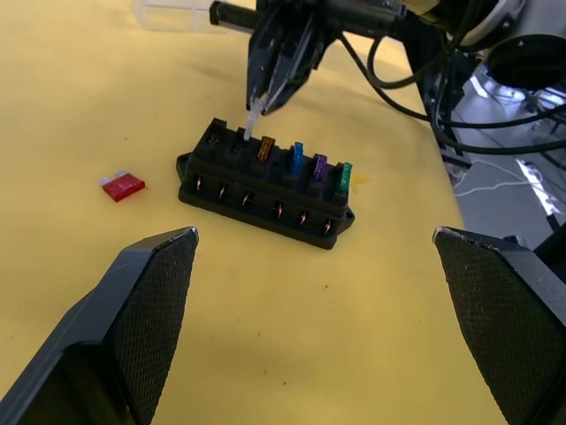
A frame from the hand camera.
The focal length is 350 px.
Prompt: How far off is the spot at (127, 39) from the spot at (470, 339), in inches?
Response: Around 13.6 in

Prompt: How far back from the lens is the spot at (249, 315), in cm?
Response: Around 16.8 cm

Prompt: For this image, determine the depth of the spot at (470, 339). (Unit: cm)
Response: Around 8.4 cm

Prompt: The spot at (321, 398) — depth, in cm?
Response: Around 14.9 cm

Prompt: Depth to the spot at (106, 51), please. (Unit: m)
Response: Around 0.291 m

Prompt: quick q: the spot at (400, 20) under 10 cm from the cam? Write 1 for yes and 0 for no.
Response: 0

